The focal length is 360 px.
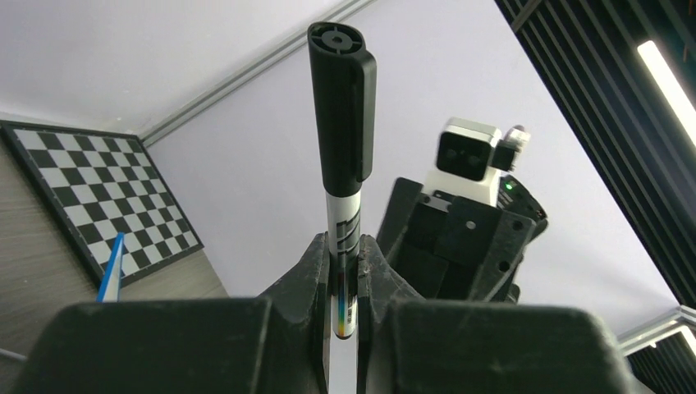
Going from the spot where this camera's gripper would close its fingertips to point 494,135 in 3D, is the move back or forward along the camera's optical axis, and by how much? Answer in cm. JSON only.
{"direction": "forward", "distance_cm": 11.7}

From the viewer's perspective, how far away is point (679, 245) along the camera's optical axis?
2300 mm

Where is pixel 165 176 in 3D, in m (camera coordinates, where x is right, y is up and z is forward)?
(-0.486, 0.060, 0.941)

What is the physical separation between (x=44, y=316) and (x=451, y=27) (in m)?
0.944

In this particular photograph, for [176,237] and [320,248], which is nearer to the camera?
[320,248]

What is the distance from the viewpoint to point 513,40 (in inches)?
32.67

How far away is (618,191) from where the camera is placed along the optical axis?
2590mm

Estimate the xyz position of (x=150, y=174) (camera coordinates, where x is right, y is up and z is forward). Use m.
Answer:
(-0.459, 0.058, 0.822)

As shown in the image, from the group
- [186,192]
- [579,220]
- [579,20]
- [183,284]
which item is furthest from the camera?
[579,20]

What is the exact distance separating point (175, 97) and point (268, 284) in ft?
1.689

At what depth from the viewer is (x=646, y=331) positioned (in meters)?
0.818

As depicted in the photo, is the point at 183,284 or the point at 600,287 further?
the point at 600,287

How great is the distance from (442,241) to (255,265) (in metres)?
0.736

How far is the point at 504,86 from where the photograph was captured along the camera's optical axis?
837mm

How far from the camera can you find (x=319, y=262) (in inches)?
4.24

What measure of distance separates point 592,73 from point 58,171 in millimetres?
2748

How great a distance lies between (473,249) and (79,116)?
2.610 ft

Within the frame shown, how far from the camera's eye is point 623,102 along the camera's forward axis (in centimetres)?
211.6

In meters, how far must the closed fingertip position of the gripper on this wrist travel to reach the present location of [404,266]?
0.149

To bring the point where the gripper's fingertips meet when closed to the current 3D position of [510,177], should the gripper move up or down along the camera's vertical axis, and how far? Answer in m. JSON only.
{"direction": "up", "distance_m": 0.038}

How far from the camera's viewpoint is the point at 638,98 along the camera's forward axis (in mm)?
2034

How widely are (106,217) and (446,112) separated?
0.746m

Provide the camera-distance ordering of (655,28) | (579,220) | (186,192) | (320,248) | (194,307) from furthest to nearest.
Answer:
(655,28), (186,192), (579,220), (320,248), (194,307)

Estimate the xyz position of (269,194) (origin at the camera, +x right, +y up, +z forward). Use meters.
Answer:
(-0.201, 0.013, 0.913)

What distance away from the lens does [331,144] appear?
0.283 ft

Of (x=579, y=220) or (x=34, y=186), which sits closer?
(x=34, y=186)

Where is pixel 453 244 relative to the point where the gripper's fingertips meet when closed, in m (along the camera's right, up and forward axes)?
(0.083, -0.016, 0.122)
